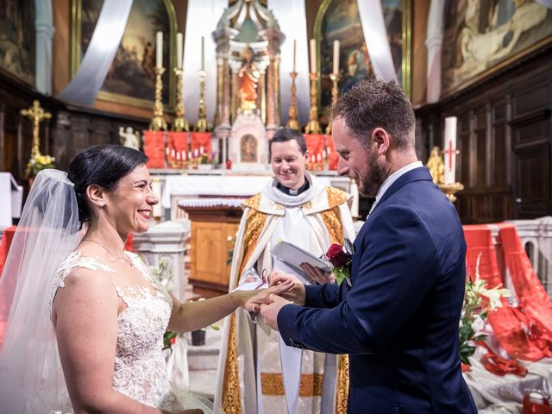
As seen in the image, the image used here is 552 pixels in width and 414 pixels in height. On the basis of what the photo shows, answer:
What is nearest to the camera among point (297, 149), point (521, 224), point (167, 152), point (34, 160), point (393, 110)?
point (393, 110)

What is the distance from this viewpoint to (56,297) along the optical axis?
1358mm

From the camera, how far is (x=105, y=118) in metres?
11.3

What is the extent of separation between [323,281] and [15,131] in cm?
870

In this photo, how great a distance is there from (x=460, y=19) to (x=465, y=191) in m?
3.90

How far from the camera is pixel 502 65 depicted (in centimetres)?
841

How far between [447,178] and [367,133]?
2927 mm

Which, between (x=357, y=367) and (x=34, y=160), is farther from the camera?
(x=34, y=160)

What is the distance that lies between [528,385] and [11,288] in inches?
136

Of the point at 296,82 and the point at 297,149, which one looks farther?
the point at 296,82

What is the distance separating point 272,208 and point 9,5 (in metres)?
8.55

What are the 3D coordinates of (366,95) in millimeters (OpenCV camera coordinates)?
(267, -331, 1378)

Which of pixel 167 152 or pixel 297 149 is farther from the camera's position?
pixel 167 152

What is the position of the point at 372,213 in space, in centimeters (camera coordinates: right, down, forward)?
(29, 2, 140)

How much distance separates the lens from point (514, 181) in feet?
27.0

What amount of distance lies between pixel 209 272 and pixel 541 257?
368cm

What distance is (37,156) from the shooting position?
771 centimetres

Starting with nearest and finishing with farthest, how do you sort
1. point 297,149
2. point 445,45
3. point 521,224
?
1. point 297,149
2. point 521,224
3. point 445,45

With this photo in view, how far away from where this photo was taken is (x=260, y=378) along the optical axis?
2723mm

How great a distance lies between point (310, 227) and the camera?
2.77 m

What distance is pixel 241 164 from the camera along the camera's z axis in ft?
32.1

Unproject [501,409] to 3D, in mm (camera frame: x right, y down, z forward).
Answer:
(1531, 1373, 3158)

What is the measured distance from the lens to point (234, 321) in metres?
2.75
